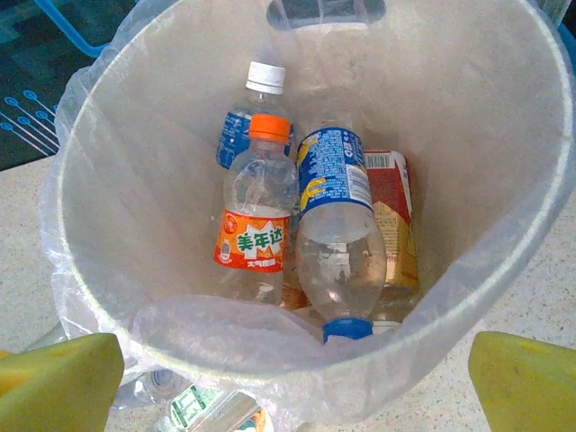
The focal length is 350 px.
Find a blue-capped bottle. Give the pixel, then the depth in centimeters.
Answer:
(337,234), 24.0 centimeters

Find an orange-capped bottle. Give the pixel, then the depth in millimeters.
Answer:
(256, 216), 255 millimeters

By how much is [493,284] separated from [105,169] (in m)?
0.222

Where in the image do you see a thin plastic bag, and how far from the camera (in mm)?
[270,333], 149 mm

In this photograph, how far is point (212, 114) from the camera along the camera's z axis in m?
0.309

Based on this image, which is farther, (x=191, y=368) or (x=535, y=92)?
(x=535, y=92)

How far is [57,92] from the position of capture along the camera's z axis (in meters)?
0.562

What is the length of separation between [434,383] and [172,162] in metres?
0.340

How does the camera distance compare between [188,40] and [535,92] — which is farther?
[188,40]

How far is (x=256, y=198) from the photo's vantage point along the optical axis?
256 mm

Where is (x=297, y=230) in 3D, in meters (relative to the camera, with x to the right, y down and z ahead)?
(0.006, 0.009, 0.279)

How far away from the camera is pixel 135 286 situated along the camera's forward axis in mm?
177

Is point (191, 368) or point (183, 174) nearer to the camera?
point (191, 368)

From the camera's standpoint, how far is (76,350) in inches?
3.11

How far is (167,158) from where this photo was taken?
0.935 feet

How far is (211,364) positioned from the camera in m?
0.133

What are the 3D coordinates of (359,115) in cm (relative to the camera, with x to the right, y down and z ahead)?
(6.8, -10.1, 34.1)

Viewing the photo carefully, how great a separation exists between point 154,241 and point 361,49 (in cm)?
21.9

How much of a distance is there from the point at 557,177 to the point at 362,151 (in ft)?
0.551

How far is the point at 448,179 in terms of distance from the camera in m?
0.293
